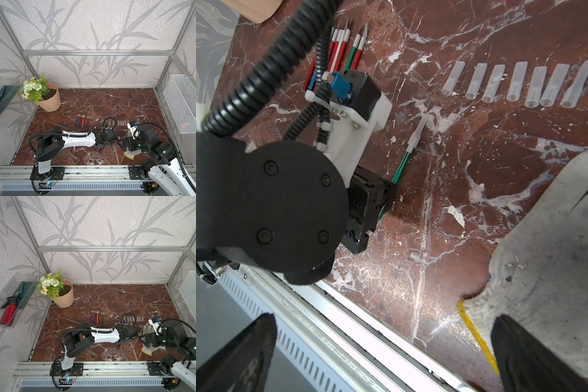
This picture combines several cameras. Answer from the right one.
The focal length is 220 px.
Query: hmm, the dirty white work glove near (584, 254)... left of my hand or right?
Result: Right.
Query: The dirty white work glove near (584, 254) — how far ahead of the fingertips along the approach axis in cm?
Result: 9.4 cm.
